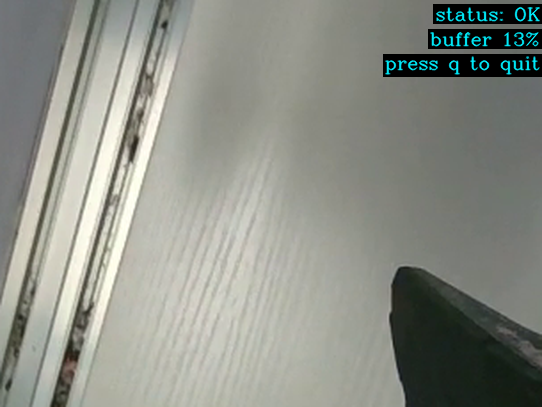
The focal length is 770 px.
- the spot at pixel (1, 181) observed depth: 0.37 m
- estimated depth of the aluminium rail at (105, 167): 0.36 m
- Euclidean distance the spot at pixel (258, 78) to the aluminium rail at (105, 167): 0.09 m
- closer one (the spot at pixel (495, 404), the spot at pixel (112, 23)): the spot at pixel (495, 404)
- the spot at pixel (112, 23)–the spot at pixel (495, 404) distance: 0.29 m
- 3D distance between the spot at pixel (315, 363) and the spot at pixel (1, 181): 0.17 m
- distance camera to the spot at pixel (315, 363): 0.35 m
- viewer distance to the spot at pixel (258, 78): 0.33 m
